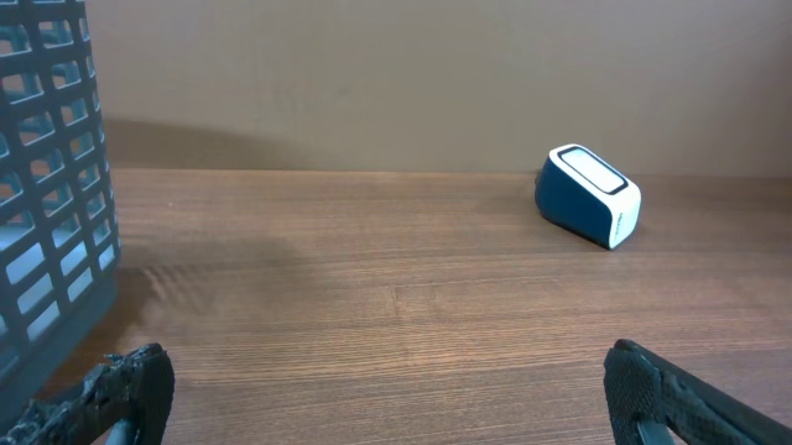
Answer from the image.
the basket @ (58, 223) L/R of the gripper: Left
